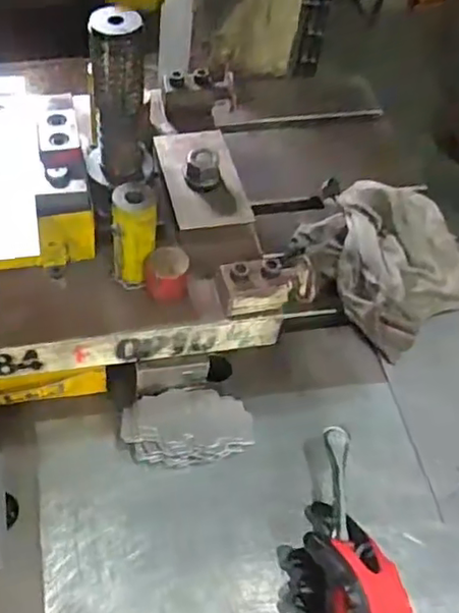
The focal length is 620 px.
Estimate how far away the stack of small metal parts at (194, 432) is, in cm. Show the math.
Endpoints: (119, 431), (253, 424)
Real size: about 14.1 cm
Size in the image = sqrt((253 - 119)^2 + (431 - 424)^2) = 134 px
Distance = focal length * real size / size in the image = 620 * 14.1 / 134 = 65.2 cm
